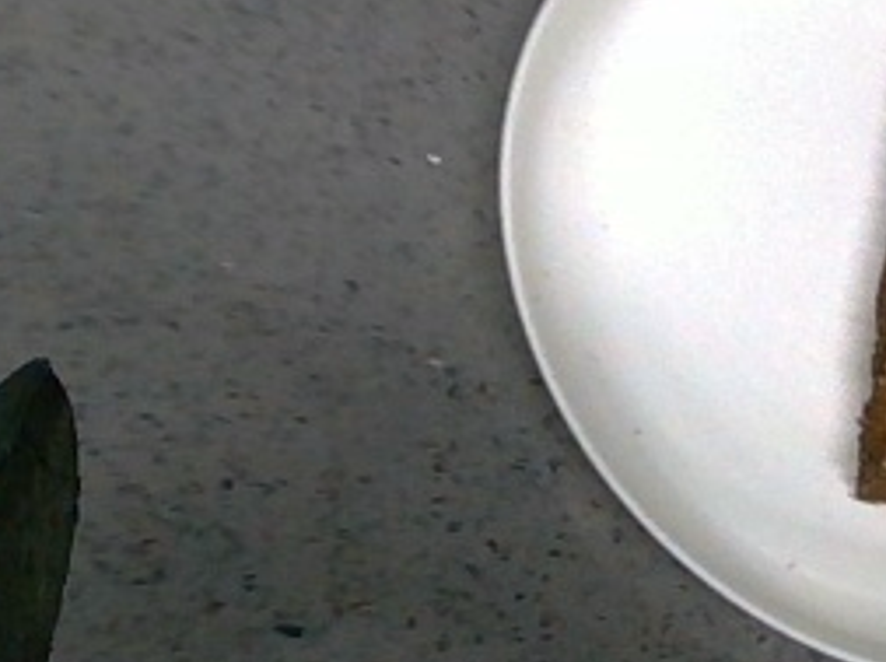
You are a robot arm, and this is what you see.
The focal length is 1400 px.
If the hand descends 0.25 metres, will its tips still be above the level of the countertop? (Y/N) N
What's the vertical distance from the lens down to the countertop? 0.261 metres
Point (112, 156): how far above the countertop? 0.000 metres
